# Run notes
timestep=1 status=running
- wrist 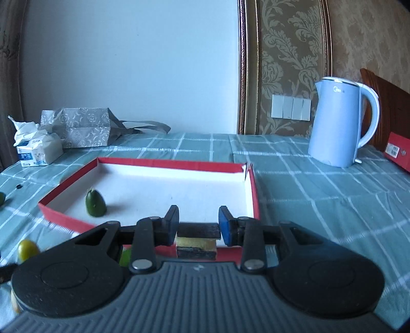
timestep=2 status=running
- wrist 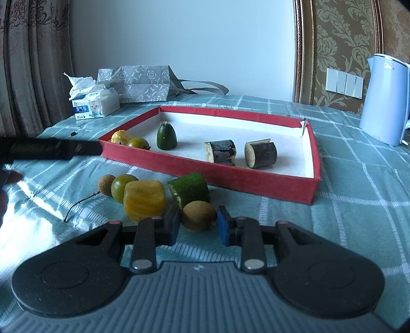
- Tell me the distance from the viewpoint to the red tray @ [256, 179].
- Around 7.5 inches
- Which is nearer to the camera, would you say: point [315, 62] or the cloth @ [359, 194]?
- The cloth @ [359, 194]
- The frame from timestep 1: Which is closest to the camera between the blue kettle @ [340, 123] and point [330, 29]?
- The blue kettle @ [340, 123]
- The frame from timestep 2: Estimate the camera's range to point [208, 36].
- Around 26.4 inches
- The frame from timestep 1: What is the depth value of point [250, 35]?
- Around 22.1 inches
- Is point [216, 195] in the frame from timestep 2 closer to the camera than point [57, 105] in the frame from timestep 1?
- Yes
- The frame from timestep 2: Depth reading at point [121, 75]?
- Around 22.1 inches
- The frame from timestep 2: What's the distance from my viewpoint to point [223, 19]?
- Around 24.2 inches
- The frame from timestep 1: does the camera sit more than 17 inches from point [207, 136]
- Yes
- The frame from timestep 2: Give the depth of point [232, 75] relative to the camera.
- Around 28.6 inches
